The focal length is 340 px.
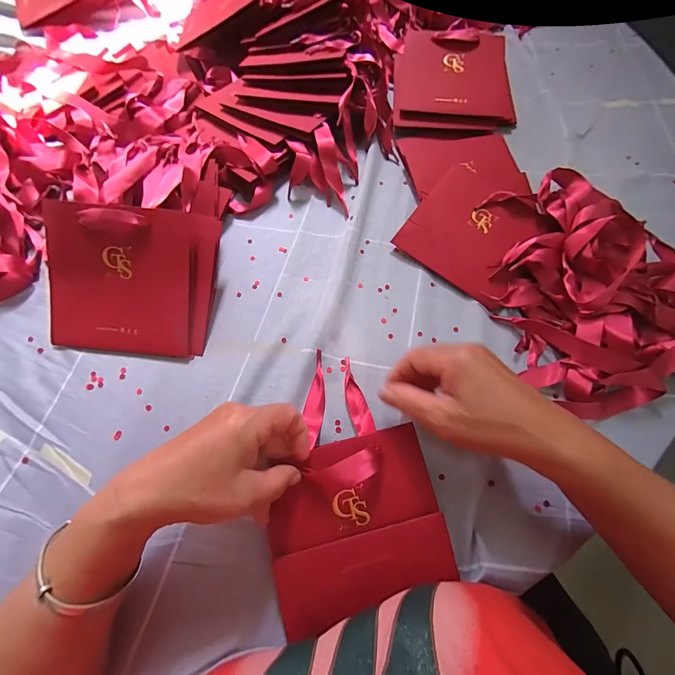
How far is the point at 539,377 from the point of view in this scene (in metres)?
0.33

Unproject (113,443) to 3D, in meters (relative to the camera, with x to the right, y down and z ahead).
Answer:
(-0.204, 0.097, 0.305)

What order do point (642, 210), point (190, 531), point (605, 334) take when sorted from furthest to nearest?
point (642, 210) > point (605, 334) > point (190, 531)

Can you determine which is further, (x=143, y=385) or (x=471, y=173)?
(x=471, y=173)

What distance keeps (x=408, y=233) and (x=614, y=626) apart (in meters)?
0.57

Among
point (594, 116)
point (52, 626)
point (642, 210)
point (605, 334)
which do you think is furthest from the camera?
point (594, 116)

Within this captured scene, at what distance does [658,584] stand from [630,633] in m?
0.32

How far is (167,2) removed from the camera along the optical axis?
623mm

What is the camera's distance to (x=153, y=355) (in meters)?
0.34

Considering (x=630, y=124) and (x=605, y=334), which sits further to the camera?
(x=630, y=124)

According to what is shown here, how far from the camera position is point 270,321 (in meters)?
0.35

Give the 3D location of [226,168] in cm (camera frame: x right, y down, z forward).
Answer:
(-13.6, -20.6, 40.8)

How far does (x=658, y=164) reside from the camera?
46.9 cm

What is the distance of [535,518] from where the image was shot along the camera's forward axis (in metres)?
0.29

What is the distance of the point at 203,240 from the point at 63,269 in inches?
5.45

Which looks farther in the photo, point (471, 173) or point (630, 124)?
point (630, 124)

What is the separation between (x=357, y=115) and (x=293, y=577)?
52.4 cm

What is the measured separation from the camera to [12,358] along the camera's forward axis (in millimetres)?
338

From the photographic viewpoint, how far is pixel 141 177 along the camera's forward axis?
13.61 inches

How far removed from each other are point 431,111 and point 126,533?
0.57 metres

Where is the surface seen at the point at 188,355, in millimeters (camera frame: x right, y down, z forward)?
(-150, 18, 337)

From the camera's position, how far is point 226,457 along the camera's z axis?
0.686 feet

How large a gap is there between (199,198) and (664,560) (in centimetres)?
49.2
